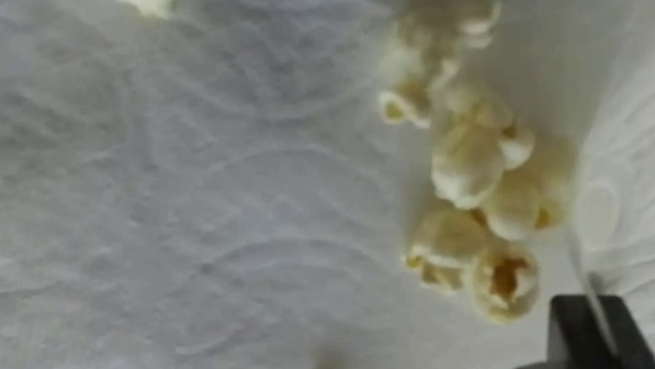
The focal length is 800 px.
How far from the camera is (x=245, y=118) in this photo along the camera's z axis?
0.155 m

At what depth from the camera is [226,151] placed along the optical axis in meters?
0.157

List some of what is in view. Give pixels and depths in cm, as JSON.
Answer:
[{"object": "white paper towel", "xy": [60, 197], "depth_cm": 15.5}]

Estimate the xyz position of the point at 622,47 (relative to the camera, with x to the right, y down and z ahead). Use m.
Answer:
(0.061, -0.028, 0.162)

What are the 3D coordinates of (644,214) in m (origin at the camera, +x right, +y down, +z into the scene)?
(0.071, 0.006, 0.173)

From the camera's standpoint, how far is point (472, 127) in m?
0.159

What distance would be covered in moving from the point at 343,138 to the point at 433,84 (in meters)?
0.021

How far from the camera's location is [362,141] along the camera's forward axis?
0.528 feet

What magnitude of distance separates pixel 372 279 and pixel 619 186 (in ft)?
0.191

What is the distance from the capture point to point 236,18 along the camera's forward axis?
147 millimetres

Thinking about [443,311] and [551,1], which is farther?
[443,311]

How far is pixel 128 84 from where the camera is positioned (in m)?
0.149

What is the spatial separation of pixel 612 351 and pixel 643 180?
52 mm

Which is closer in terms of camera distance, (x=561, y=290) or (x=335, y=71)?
(x=335, y=71)

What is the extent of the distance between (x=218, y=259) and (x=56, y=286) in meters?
0.030

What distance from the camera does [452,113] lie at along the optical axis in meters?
0.161

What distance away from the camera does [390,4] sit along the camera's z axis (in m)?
0.151
